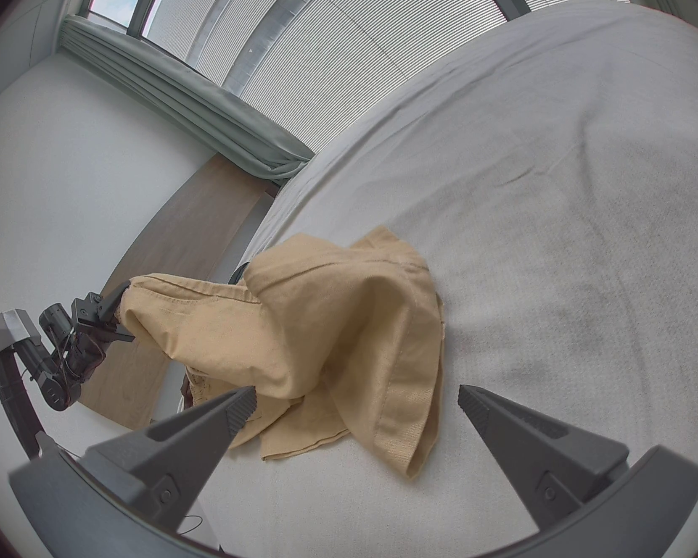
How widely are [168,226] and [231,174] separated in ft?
1.642

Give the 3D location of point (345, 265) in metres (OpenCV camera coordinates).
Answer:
(-0.002, -0.007, 0.113)

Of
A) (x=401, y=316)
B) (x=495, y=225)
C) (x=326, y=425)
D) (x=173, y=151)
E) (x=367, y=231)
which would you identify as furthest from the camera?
(x=173, y=151)

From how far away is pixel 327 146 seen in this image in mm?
1020

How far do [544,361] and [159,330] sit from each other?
13.51 inches

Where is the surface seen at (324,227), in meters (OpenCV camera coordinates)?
(-0.044, -0.092, 0.386)

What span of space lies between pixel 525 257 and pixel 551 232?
0.024 m

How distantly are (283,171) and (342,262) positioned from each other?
4.278 feet

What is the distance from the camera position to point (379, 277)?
0.103 m

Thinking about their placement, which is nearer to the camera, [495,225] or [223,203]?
[495,225]

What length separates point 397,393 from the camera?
98mm

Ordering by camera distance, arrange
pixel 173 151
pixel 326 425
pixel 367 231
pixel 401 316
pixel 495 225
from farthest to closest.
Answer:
pixel 173 151 → pixel 367 231 → pixel 326 425 → pixel 495 225 → pixel 401 316

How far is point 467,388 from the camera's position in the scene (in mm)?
80

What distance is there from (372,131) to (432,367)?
0.586 m

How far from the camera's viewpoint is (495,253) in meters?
0.129

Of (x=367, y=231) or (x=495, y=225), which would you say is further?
(x=367, y=231)

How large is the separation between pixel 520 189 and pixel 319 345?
0.181 meters

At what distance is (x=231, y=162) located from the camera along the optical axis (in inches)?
45.21

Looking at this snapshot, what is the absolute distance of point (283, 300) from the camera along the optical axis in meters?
0.117

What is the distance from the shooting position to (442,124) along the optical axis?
0.268 m

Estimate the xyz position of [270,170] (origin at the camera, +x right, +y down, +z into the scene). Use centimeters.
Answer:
(-46.7, -63.4, 116.6)

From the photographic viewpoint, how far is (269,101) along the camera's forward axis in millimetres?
963

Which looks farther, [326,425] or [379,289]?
[326,425]
